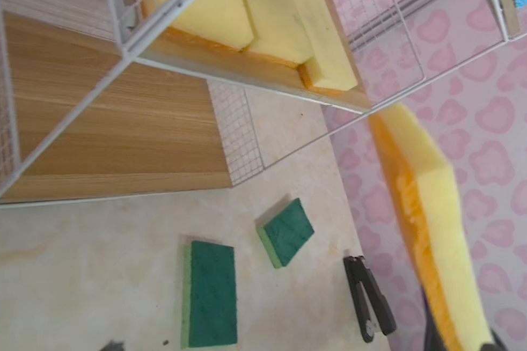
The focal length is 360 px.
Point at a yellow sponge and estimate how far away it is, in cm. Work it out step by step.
Position in the image: (416, 168)
Endpoints: (406, 246), (462, 229)
Span in pixels = sqrt((462 - 406)**2 + (246 - 229)**2) = 59 px
Actual span ~ 2.3 cm
Distance from the camera = focal length * actual span / span in pixels = 360 * 2.3 / 59 = 14.0 cm
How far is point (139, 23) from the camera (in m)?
0.190
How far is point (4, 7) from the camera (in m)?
0.385
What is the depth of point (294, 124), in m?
0.784
